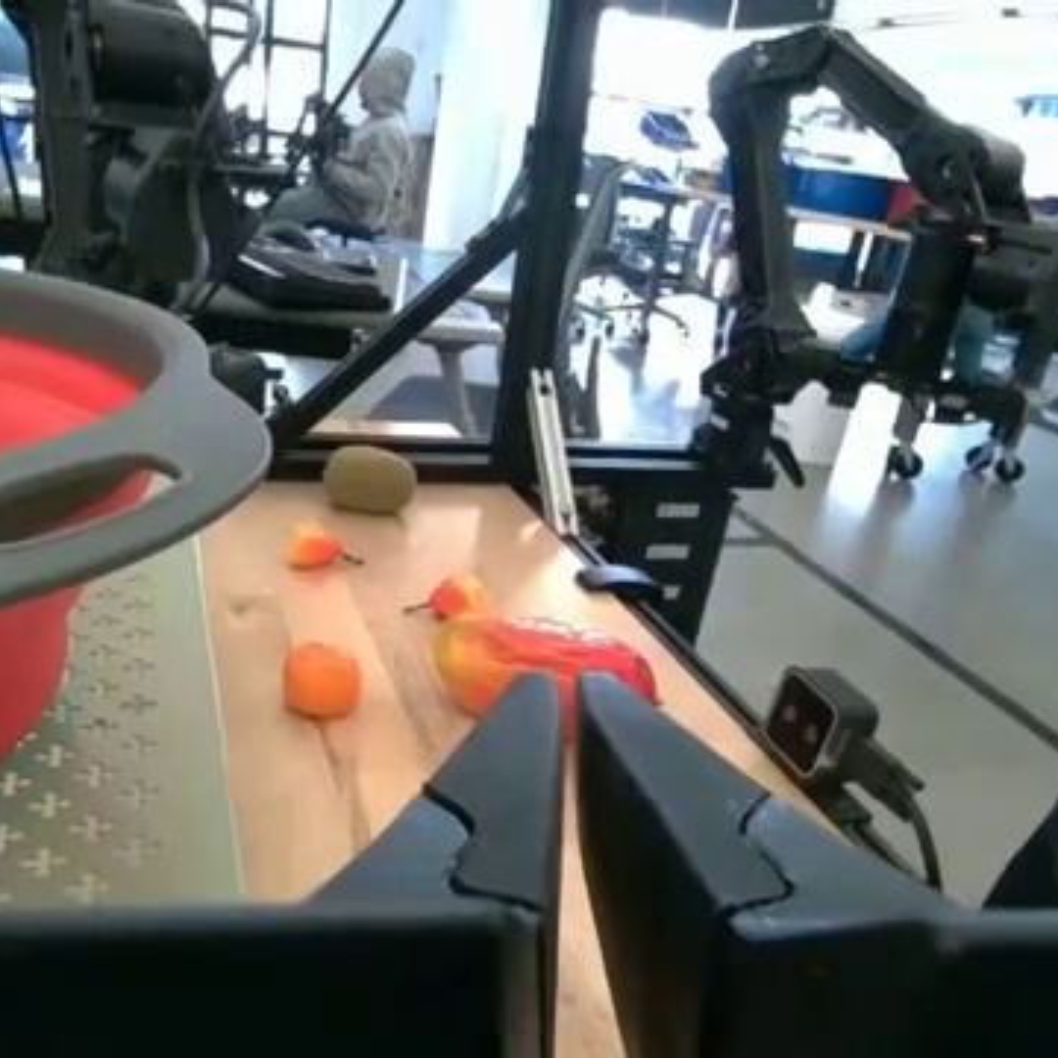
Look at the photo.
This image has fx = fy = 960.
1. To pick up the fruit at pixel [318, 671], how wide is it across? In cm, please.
around 3.9 cm
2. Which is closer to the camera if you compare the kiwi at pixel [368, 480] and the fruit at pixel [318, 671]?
the fruit
